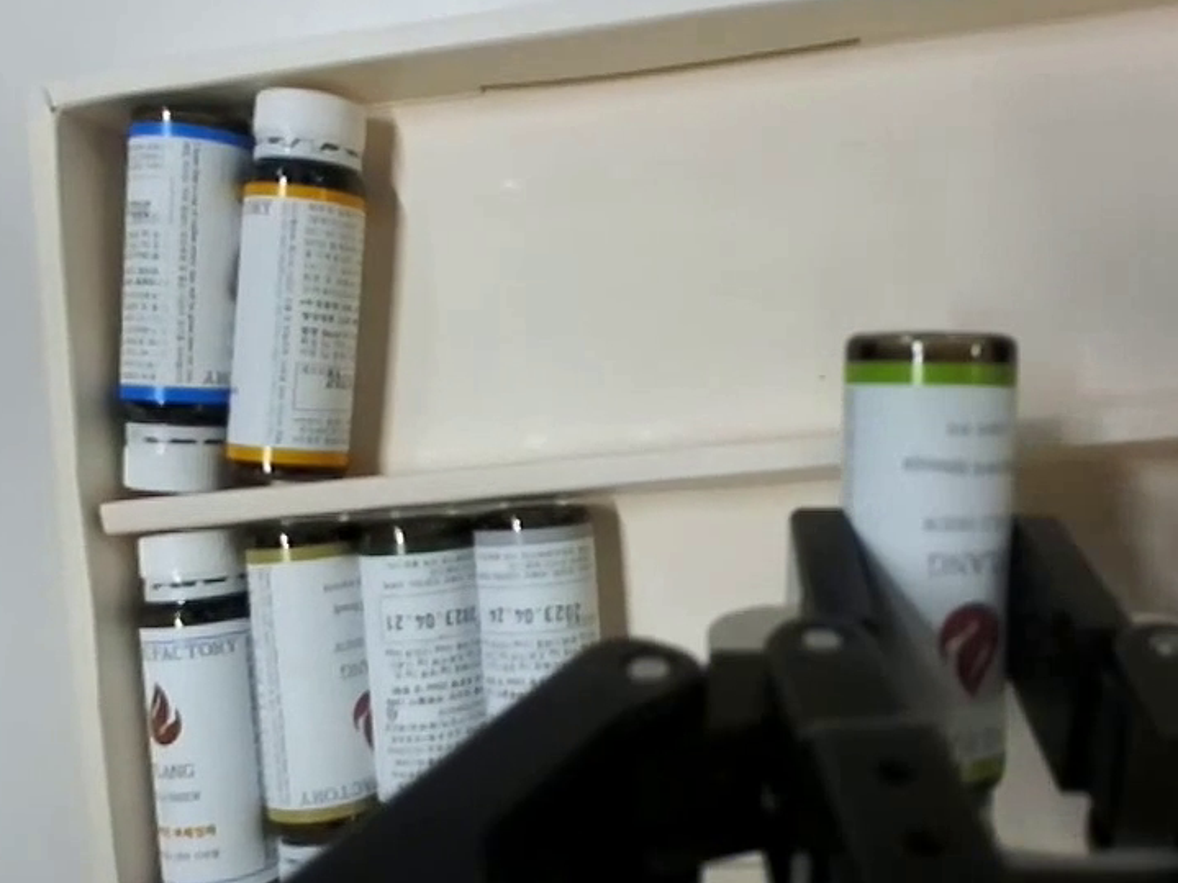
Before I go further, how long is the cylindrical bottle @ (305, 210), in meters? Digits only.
0.08

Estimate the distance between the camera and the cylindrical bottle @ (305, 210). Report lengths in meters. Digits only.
0.24

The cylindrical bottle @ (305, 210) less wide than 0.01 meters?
No.

